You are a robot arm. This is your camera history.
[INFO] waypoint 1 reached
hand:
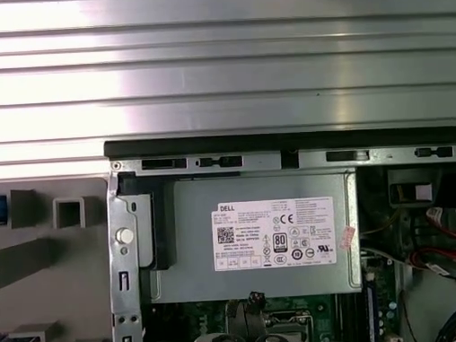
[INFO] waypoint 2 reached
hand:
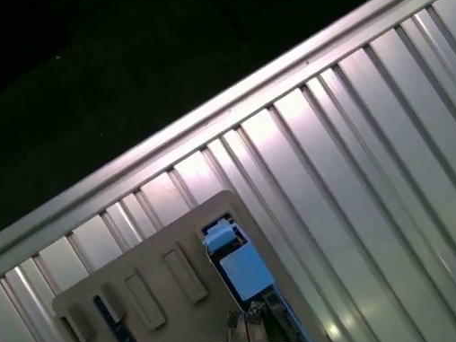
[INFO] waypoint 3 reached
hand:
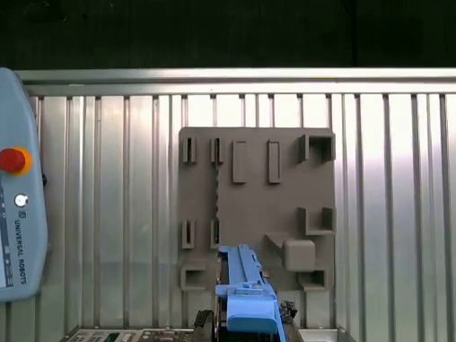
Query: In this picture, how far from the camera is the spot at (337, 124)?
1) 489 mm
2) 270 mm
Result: 1
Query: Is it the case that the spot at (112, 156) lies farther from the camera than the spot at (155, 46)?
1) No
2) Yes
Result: 1
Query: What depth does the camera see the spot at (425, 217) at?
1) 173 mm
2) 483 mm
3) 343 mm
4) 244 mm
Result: 2
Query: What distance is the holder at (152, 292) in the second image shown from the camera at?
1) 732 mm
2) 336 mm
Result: 2
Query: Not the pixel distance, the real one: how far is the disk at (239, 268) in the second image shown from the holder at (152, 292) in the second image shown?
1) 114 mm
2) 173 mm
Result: 2
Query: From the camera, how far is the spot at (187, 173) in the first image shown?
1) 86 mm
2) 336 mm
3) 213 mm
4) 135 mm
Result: 3
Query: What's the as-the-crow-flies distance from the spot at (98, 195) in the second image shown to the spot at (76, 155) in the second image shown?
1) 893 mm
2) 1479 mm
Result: 1
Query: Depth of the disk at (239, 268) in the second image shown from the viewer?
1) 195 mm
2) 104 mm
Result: 1
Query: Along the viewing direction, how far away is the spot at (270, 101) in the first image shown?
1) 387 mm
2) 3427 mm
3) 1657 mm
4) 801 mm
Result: 1
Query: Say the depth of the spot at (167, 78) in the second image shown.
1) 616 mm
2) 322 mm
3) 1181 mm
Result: 3
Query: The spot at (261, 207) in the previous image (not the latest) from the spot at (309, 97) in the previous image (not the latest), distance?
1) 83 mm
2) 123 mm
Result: 2
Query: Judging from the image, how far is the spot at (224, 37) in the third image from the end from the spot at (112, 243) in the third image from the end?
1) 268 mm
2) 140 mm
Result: 1
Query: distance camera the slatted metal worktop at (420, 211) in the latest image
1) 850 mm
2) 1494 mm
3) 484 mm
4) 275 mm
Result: 3
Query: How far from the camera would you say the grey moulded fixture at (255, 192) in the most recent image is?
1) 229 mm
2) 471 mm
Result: 2
